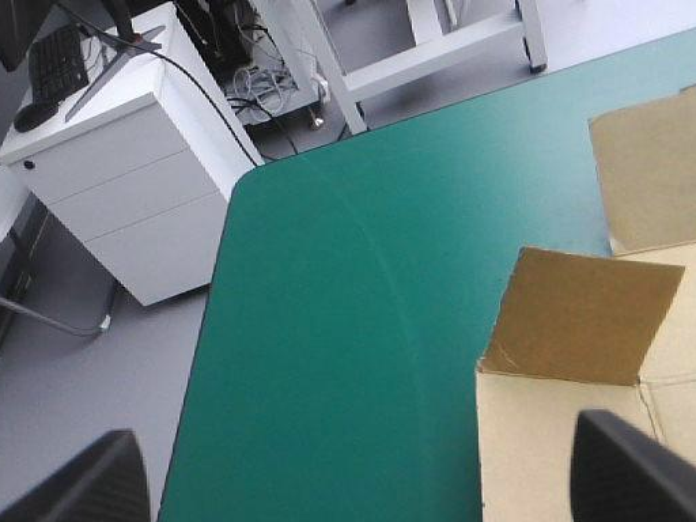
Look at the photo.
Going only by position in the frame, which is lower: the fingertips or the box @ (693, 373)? The fingertips.
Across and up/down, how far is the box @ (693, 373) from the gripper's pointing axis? Right 0.205 m / down 0.115 m.
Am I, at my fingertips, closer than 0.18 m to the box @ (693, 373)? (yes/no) No.
